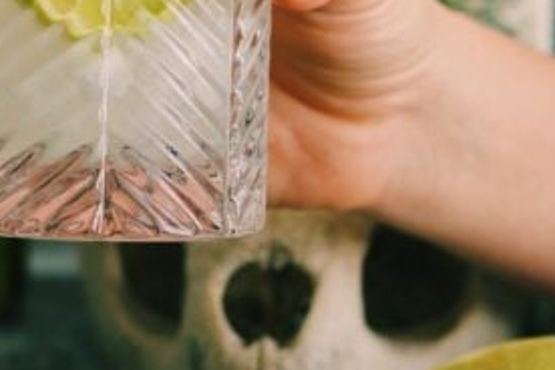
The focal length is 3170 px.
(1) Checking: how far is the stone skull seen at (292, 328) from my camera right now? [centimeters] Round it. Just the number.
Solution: 84
